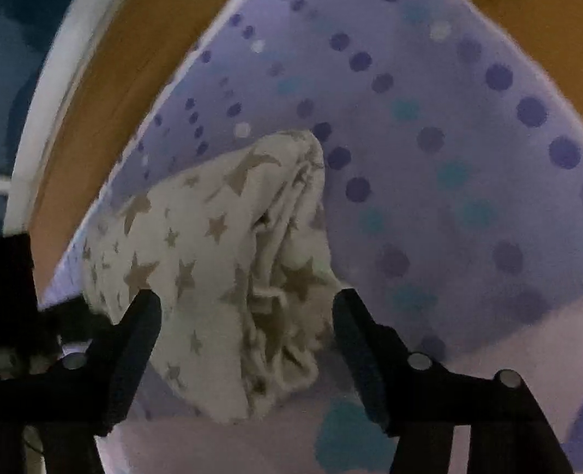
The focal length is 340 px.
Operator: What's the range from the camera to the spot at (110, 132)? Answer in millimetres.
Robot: 383
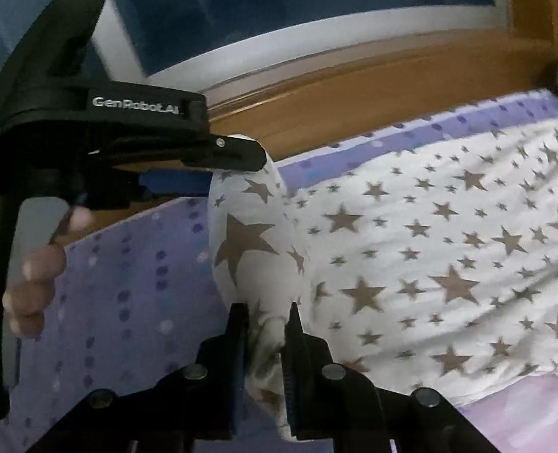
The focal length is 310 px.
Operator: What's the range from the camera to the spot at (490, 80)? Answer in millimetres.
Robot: 423
